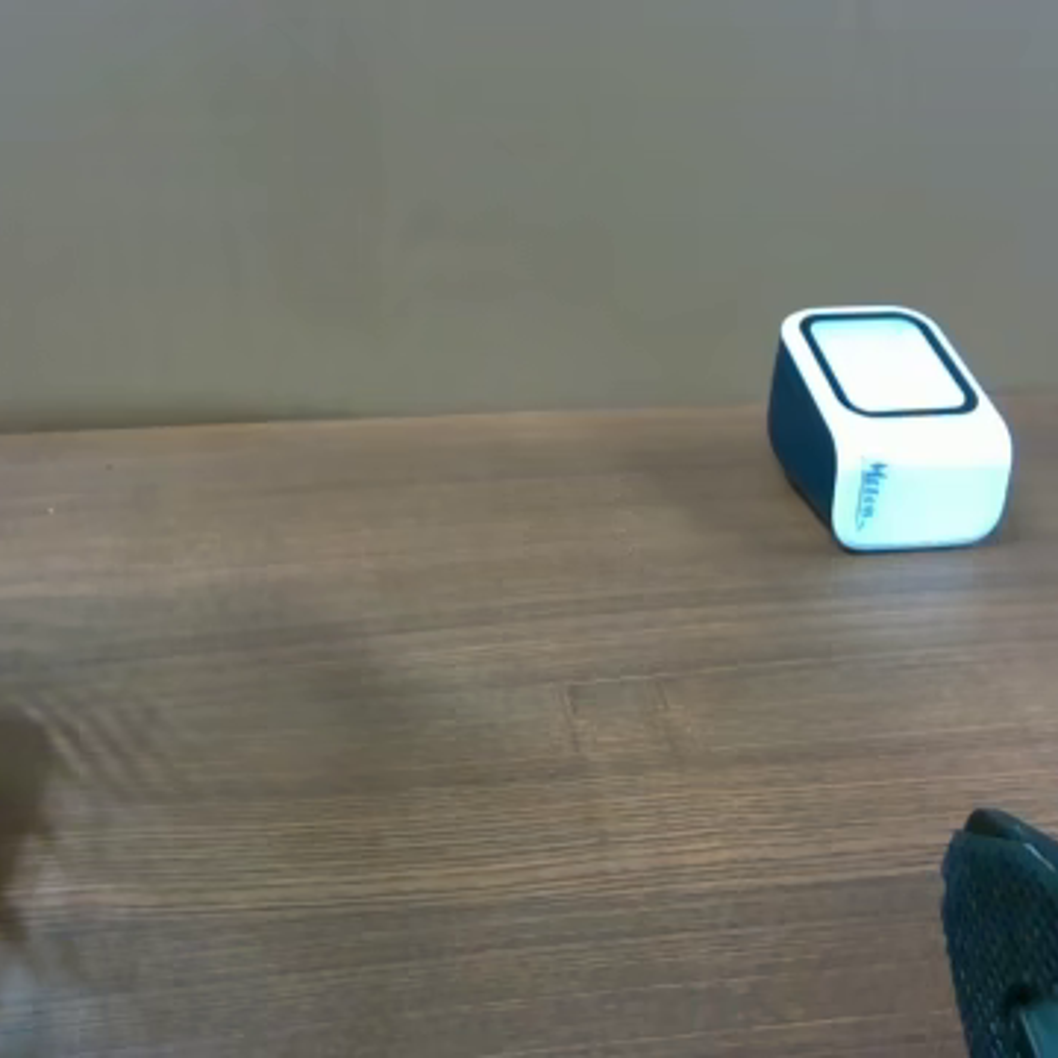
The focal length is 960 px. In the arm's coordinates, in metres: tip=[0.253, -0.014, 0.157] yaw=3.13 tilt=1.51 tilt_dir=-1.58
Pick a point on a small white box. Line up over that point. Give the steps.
Small white box: at (889, 439)
Where the gripper would land: below the image
Offset right in the image ≈ 0.201 m
Offset up in the image ≈ 0.346 m
Image right, in the arm's axes = (cos(yaw), sin(yaw)) = (cos(3.13), sin(3.13)) = (-1.000, 0.012)
Image up, in the arm's axes = (-sin(yaw), cos(yaw)) = (-0.012, -1.000)
Move = offset right × image right + offset up × image up = 0.201 × (-1.000, 0.012) + 0.346 × (-0.012, -1.000) = (-0.205, -0.344) m
Goal = tip + move = (0.253, -0.014) + (-0.205, -0.344) = (0.048, -0.358) m
Length of the move = √((-0.205)² + (-0.344)²) = 0.400 m
Lined up before moving (within 0.02 m)? 0.400 ≥ 0.02, so no
